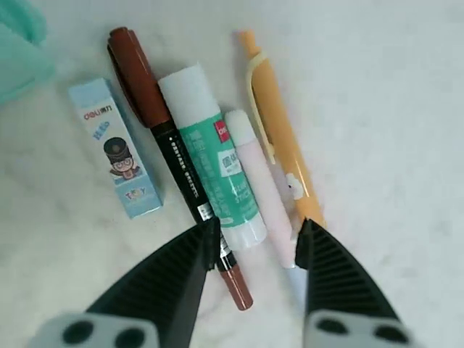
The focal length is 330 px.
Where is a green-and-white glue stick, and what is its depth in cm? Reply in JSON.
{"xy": [210, 156], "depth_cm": 14.4}
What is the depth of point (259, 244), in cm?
16.9
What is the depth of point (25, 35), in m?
0.137
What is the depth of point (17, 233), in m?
0.157
